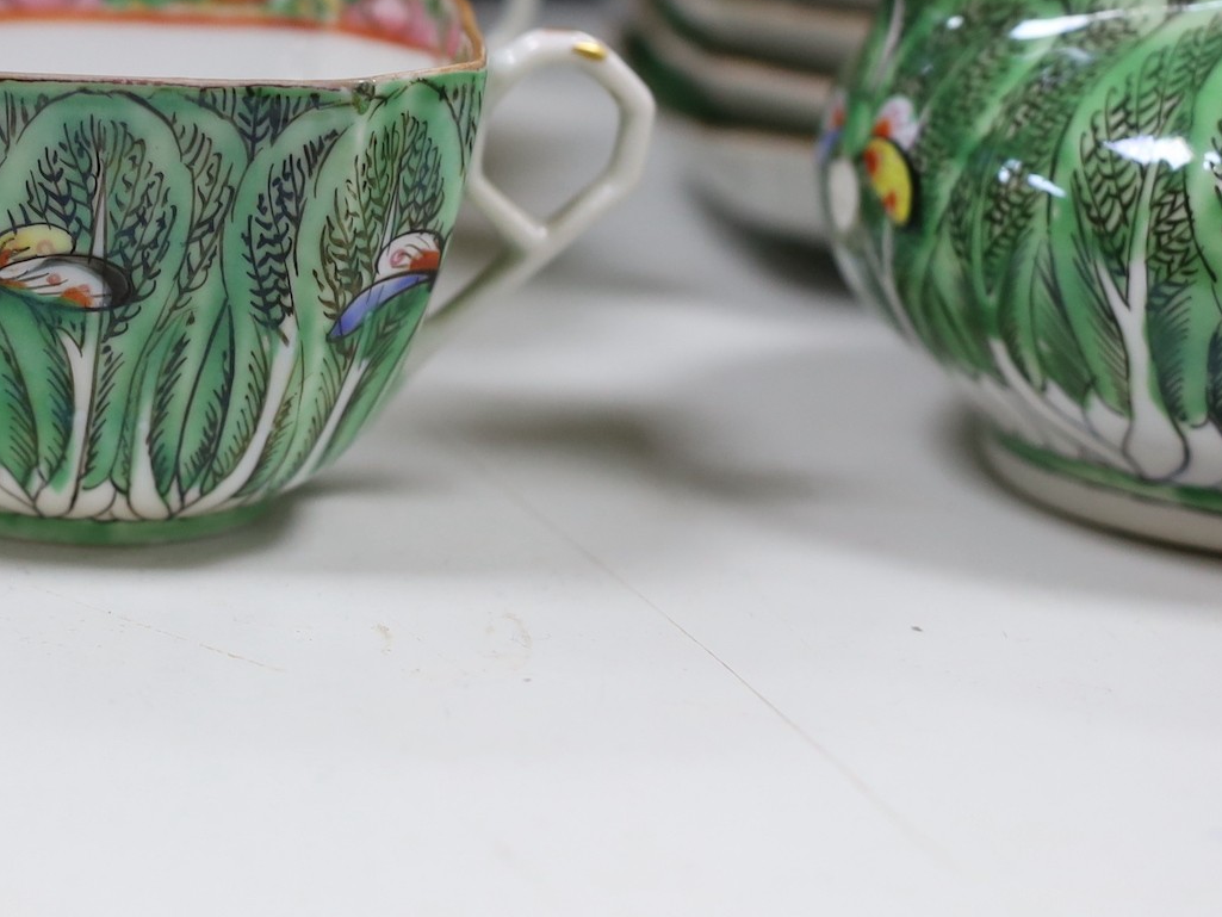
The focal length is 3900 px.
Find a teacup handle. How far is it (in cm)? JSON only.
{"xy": [583, 202], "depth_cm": 43.6}
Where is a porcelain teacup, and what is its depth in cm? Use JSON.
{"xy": [122, 209], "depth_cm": 40.0}
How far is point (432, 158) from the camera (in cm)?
41.3
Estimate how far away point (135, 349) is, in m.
0.41
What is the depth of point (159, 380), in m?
0.41
